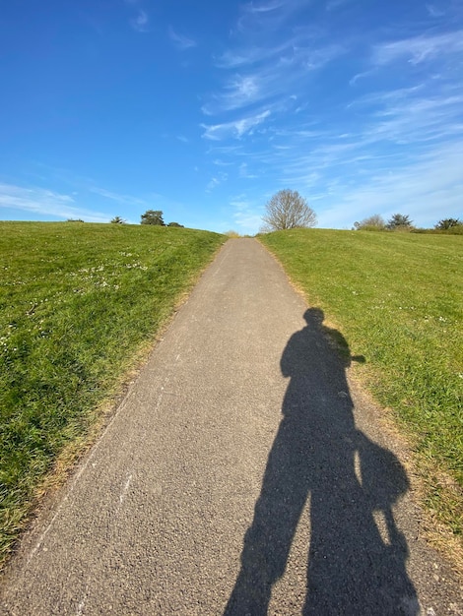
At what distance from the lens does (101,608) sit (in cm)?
230

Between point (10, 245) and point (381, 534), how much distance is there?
60.9 ft

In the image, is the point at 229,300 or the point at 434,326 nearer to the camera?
the point at 434,326

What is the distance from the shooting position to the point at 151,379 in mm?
5273

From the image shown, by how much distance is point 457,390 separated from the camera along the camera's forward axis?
15.1 feet

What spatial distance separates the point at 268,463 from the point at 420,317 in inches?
274

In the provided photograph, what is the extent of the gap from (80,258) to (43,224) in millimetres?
17486

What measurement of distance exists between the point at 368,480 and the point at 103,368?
4.88 m

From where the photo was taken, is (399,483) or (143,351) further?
(143,351)

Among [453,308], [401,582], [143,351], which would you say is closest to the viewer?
[401,582]

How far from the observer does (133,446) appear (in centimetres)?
381

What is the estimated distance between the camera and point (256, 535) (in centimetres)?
274

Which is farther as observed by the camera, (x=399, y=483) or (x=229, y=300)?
(x=229, y=300)

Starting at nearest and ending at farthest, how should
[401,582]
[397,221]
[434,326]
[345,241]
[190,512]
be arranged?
[401,582], [190,512], [434,326], [345,241], [397,221]

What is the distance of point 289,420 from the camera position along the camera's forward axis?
13.7ft

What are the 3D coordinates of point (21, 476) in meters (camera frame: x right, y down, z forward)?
(-2.60, 2.09, 3.29)

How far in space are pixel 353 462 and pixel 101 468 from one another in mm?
3291

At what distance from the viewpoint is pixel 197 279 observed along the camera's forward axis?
12188 millimetres

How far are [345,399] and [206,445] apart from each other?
2528 mm

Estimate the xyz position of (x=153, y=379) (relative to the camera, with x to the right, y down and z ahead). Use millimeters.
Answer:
(-1553, 1416, 5273)

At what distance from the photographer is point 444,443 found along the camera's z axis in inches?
144

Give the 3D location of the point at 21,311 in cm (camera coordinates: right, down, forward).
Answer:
(-570, 9, 721)

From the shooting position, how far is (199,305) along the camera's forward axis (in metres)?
9.06
